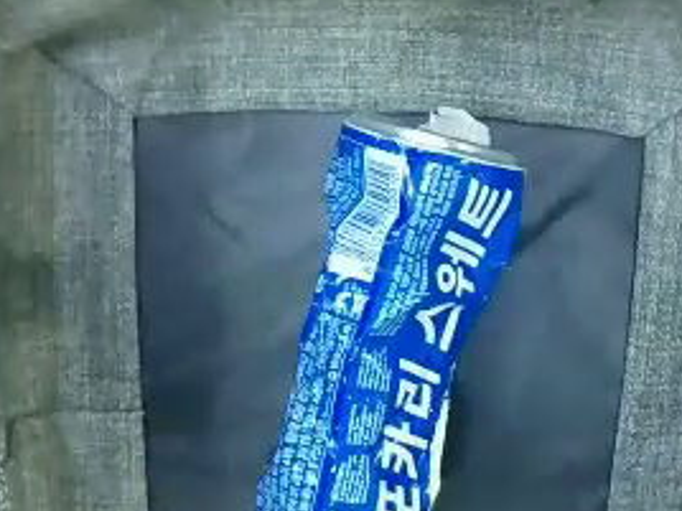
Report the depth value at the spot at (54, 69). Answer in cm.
27.1 centimeters
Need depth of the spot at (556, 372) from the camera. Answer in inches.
11.1 inches
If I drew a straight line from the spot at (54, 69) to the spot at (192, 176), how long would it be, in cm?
5.5 centimeters
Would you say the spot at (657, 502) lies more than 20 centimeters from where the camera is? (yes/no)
Yes
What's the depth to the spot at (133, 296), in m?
0.293 meters
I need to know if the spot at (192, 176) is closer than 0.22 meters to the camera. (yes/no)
No
